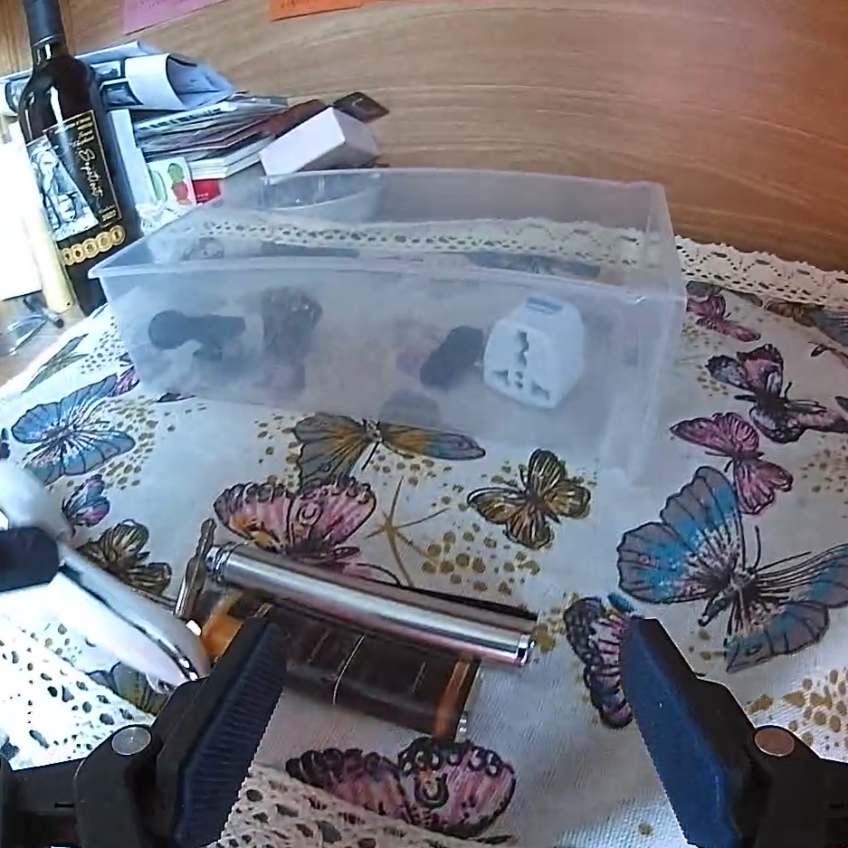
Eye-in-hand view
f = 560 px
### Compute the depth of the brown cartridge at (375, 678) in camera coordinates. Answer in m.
0.136 m.

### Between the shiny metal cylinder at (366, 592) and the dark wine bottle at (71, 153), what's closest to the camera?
The shiny metal cylinder.

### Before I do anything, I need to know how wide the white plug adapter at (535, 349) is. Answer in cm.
3.4 cm.

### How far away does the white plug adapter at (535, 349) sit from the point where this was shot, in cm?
18.3 cm.

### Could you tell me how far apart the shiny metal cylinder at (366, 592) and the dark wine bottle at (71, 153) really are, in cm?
38.0 cm.

